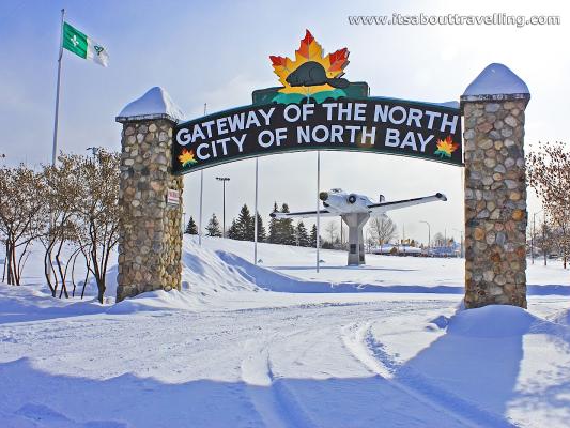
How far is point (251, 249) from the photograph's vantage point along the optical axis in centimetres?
4269

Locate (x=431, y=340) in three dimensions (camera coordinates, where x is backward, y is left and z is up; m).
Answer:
(-6.10, -1.87, -1.61)

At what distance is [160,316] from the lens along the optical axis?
852cm

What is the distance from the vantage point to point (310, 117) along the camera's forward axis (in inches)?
432

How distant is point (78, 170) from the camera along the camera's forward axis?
1068 cm

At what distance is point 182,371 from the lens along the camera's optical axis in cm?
464

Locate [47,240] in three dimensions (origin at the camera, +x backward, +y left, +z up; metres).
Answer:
(-12.25, 6.06, -0.67)

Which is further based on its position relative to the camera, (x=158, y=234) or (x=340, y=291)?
(x=340, y=291)

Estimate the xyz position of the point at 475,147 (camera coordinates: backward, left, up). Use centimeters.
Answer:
(-896, -356, 125)

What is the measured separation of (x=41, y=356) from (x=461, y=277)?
2194cm

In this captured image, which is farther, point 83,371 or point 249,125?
point 249,125

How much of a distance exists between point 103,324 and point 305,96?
6502 millimetres

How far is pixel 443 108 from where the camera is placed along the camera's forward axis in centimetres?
1001

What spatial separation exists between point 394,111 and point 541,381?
7312mm

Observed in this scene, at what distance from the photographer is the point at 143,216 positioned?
10714 millimetres

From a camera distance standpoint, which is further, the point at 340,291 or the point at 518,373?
the point at 340,291

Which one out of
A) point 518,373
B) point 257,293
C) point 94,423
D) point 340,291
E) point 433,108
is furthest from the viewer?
point 340,291

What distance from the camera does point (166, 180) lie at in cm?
1099

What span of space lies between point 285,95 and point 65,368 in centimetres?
788

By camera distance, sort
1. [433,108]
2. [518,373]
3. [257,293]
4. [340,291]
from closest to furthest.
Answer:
[518,373] < [433,108] < [257,293] < [340,291]

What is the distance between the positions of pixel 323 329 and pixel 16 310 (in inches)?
227

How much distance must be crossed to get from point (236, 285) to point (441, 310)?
8.65 metres

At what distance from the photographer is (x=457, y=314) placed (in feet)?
25.9
